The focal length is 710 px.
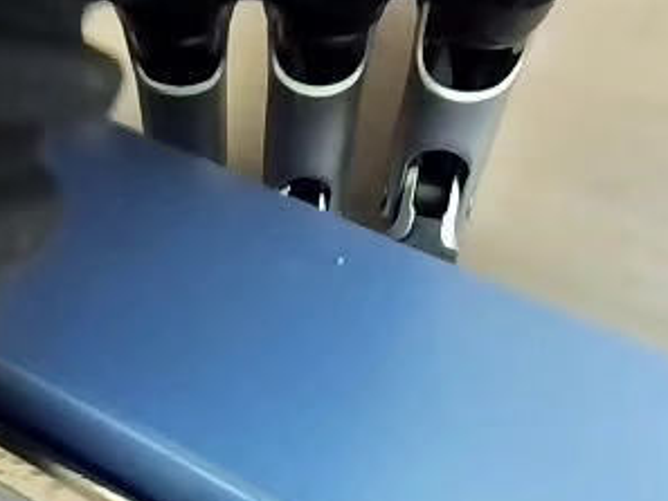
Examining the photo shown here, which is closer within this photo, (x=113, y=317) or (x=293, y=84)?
(x=113, y=317)

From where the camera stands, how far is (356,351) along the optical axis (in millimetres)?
95

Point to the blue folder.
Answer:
(414, 454)

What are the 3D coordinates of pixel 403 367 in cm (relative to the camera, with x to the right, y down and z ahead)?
(0.9, 1.5, 9.6)

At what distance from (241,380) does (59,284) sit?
0.094 ft

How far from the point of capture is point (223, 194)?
4.43 inches

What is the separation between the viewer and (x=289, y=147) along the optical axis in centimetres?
13.8

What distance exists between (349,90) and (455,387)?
6.2cm

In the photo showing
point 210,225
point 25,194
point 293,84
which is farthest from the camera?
point 293,84

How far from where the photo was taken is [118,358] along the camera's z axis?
0.083 m

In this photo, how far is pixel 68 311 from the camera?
0.287ft

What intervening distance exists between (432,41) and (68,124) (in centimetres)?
6.9

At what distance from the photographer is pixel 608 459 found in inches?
3.62

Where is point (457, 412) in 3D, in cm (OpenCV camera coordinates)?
(1.5, 2.0, 9.2)

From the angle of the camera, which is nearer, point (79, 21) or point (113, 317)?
point (79, 21)

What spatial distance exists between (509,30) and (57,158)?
67 mm

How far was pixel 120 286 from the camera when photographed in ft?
0.306

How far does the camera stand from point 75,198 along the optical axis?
0.105m
